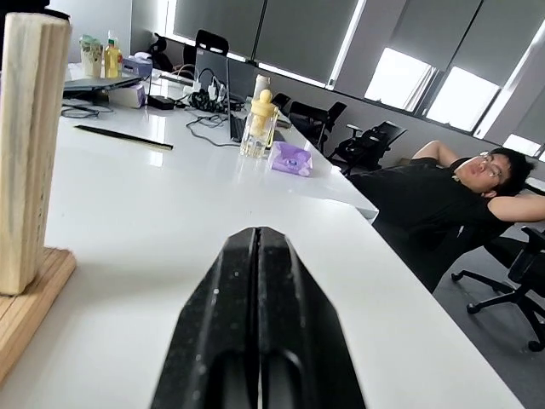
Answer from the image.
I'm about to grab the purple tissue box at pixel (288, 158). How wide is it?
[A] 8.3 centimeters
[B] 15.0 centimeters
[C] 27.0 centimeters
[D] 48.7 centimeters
[A]

